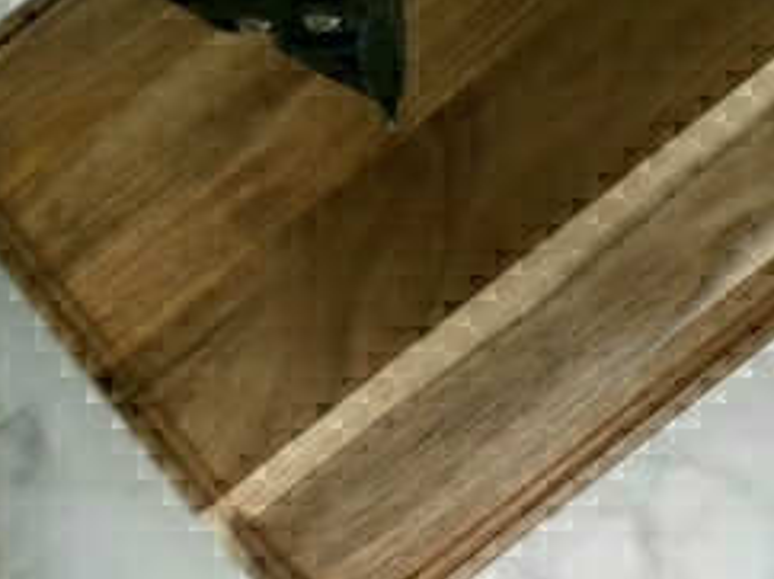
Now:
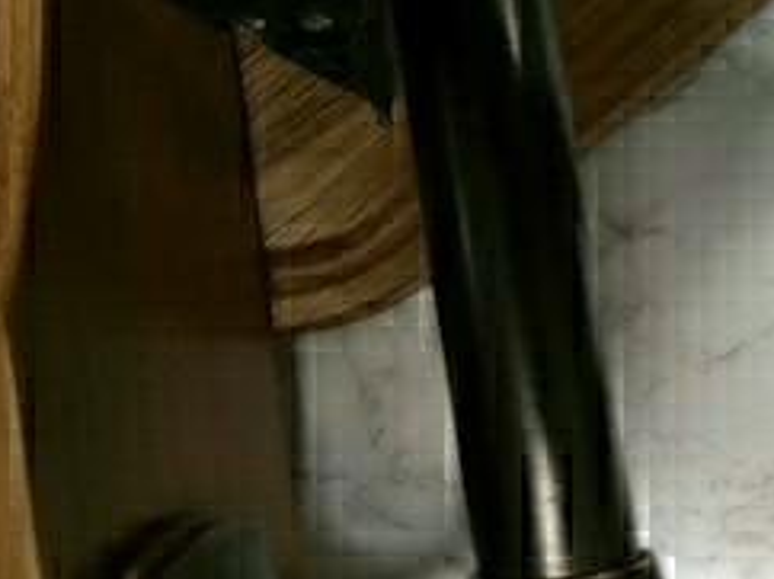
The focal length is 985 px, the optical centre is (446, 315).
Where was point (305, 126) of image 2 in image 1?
[375, 531]
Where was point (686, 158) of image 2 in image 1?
[562, 548]
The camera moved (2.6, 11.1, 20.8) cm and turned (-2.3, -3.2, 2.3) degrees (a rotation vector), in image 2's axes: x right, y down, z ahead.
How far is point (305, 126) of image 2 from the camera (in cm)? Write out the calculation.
In image 1: (375, 531)
Lens distortion: small
With the camera's turn undone = (375, 531) rotated by (2.3, 3.2, -2.3) degrees = (438, 491)
Parallax in y = 491 - 126 = 365 px
Pixels from centre = 491 - 315 = 176 px
Depth = (focal length * move down - pixels from centre * move ahead) / parallax = (985 * 11.1 - 176 * 20.8) / 365 = (10933.5 - 3660.8) / 365 = 7272.7 / 365 = 19.9 cm
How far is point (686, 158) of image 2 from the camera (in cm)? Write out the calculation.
In image 1: (562, 548)
Lens distortion: small
With the camera's turn undone = (562, 548) rotated by (2.3, 3.2, -2.3) degrees = (625, 502)
Parallax in y = 502 - 158 = 344 px
Pixels from centre = 502 - 315 = 187 px
Depth = (focal length * move down - pixels from centre * move ahead) / parallax = (985 * 11.1 - 187 * 20.8) / 344 = (10933.5 - 3889.6) / 344 = 7043.9 / 344 = 20.5 cm
